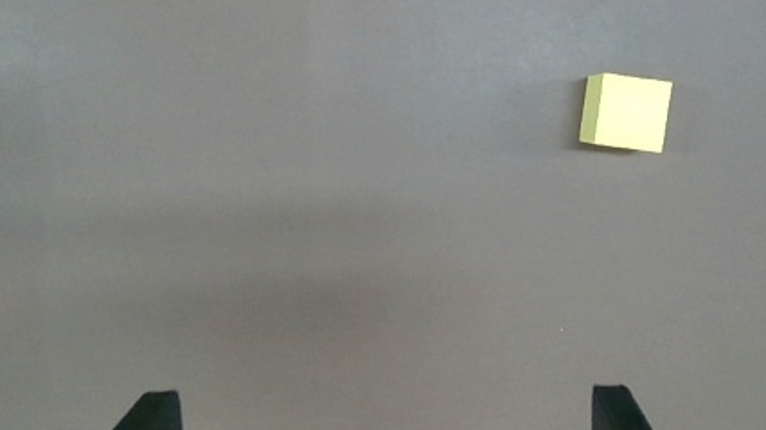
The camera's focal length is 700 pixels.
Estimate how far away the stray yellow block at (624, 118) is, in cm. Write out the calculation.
Real span ≈ 6.1 cm
Edge pixels: (620, 148), (630, 77)
Span in the image = √((630 − 620)² + (148 − 77)²) = 72 px
Distance from the camera = focal length × real span ÷ span in the image = 700 × 6.1 ÷ 72 = 59.3 cm
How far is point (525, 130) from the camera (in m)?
0.656
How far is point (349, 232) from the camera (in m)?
0.661
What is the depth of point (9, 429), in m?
0.670
